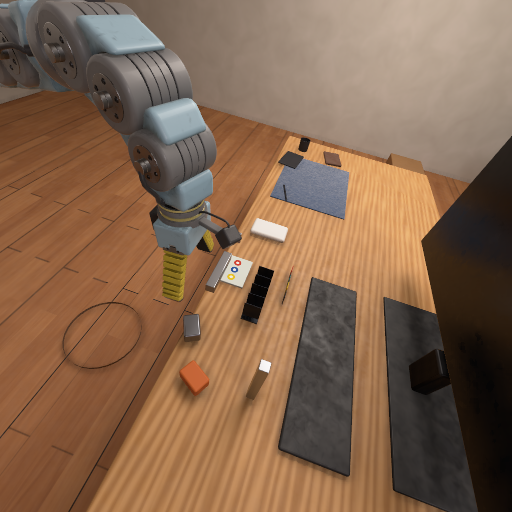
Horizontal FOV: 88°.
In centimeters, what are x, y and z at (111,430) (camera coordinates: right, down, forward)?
(-74.2, 89.6, 136.3)

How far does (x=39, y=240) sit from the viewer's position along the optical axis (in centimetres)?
208.3

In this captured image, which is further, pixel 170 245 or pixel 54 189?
pixel 54 189

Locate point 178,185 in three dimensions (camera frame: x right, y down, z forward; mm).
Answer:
(-90, -82, 309)

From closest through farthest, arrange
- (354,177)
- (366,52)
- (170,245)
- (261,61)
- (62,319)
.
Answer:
(170,245) < (62,319) < (354,177) < (366,52) < (261,61)

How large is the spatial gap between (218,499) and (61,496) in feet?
3.27

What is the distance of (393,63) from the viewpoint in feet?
11.00

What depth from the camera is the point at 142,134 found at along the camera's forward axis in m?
0.27

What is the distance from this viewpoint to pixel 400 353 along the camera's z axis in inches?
41.87

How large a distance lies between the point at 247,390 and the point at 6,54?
927 mm

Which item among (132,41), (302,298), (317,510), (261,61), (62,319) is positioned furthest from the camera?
(261,61)

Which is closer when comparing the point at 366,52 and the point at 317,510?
the point at 317,510

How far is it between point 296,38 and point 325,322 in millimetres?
3910

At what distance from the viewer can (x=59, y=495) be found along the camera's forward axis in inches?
46.51

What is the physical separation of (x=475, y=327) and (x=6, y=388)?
6.980 ft

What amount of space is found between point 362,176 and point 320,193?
512mm

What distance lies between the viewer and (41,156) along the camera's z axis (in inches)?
110.45

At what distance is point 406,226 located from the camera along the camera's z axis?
1686 millimetres

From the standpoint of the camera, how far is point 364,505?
2.435 feet

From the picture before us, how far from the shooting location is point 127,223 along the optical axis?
7.723 ft

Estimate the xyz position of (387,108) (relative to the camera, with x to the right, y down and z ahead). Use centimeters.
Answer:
(182.8, -205.0, 369.3)

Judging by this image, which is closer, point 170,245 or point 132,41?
point 132,41

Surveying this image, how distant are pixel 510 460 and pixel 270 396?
59.4 cm
